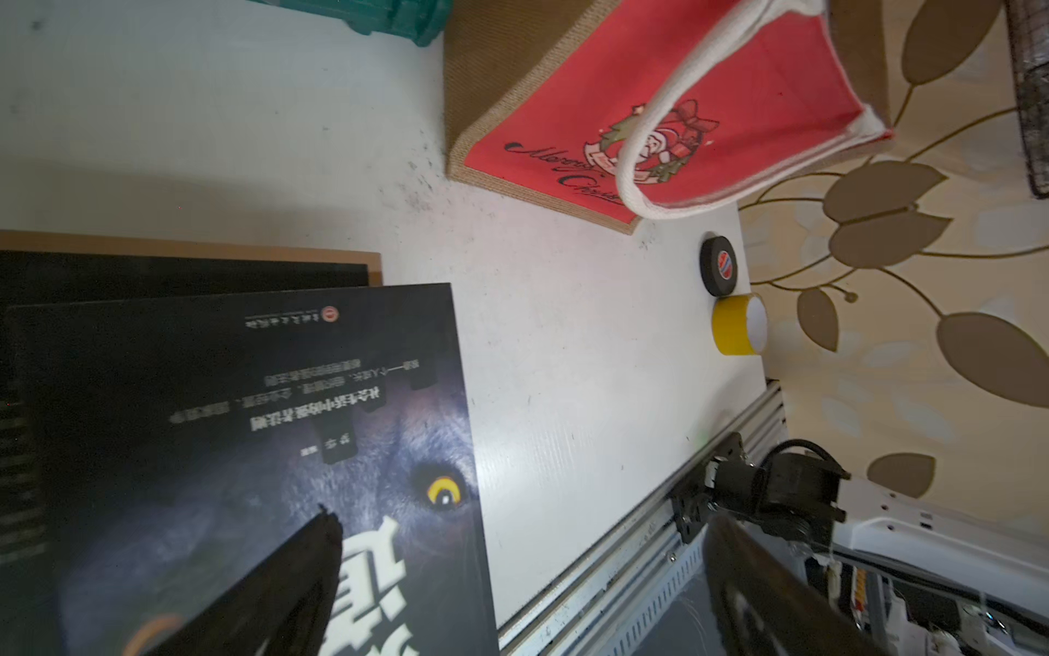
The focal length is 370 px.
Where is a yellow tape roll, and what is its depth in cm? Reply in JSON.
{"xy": [741, 320], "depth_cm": 53.7}
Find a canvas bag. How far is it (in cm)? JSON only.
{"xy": [642, 60], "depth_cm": 20.7}
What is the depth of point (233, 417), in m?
0.13
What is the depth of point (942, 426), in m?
0.56
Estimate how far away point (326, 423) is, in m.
0.15
